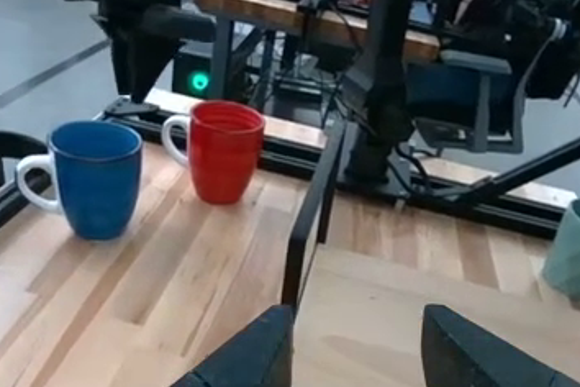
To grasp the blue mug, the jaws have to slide left.
